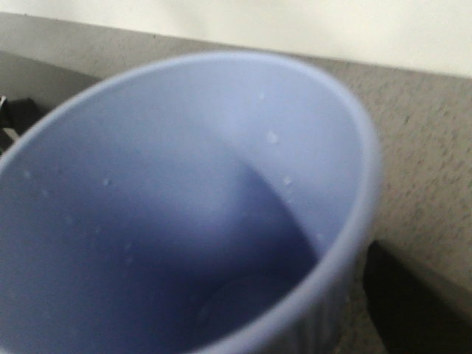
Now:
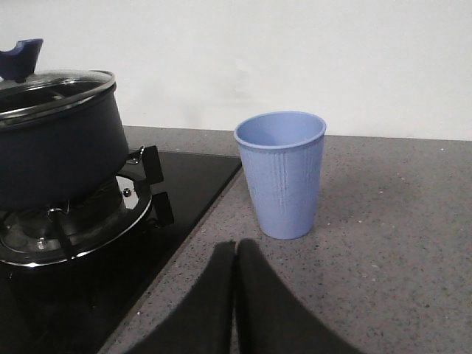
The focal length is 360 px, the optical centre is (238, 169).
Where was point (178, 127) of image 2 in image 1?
[179, 34]
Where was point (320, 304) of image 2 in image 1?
out of view
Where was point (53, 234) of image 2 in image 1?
out of view
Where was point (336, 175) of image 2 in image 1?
[428, 192]
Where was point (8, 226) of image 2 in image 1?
out of view
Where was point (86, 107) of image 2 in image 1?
out of view
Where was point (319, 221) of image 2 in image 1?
out of view
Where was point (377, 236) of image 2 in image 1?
out of view
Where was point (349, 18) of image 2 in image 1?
out of view
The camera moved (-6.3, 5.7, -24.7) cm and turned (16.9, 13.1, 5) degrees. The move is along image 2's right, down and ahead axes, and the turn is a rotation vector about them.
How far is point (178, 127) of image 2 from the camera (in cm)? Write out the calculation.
Match in image 1: (179, 34)
Lens distortion: small
With the camera's turn undone = (179, 34) rotated by (-16.9, -13.1, -5) degrees = (89, 150)
Shift in x = 89 - 178 = -89 px
Pixels from centre = 89 - 238 = -149 px
Depth = (focal length * move right - pixels from centre * move ahead) / shift = (360 * (-6.3) - (-149) * (-24.7)) / (-89) = (-2268 - 3680.3) / (-89) = -5948.3 / (-89) = 66.8 cm
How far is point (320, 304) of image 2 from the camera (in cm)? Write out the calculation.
Match in image 1: out of view, so can't triangulate
Depth: about 28.0 cm
